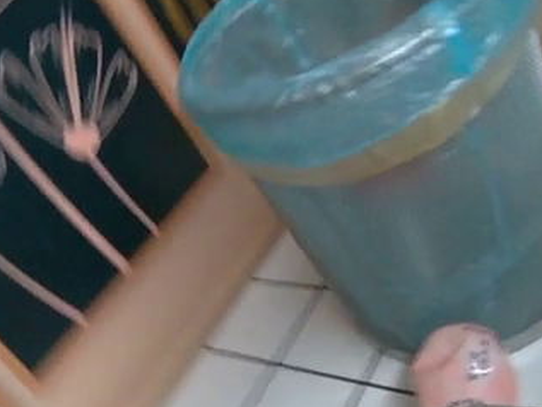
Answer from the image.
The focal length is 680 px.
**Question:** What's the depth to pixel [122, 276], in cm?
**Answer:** It's about 69.3 cm away.

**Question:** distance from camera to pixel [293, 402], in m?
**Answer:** Approximately 0.608 m.

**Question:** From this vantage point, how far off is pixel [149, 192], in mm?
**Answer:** It's roughly 721 mm from the lens.

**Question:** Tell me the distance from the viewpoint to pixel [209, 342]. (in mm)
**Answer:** It's 725 mm away.

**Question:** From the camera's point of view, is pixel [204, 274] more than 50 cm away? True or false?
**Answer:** true

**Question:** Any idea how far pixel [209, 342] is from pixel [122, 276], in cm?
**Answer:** Straight line: 12.0 cm.

